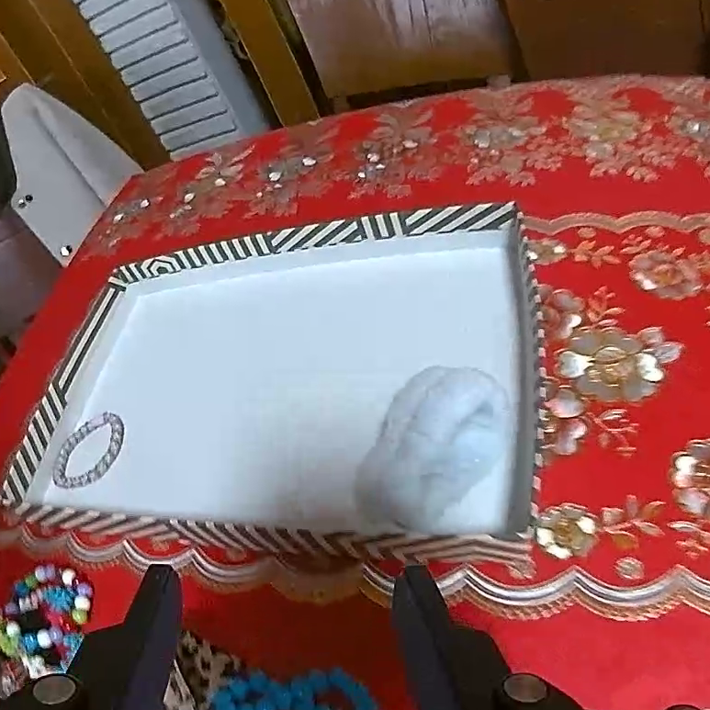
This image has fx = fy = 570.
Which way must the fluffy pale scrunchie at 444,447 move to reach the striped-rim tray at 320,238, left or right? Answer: left
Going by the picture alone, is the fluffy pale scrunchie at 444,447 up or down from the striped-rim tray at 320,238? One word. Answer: down
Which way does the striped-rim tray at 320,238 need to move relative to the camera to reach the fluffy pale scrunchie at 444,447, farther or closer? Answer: closer
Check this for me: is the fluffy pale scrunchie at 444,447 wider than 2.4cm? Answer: Yep
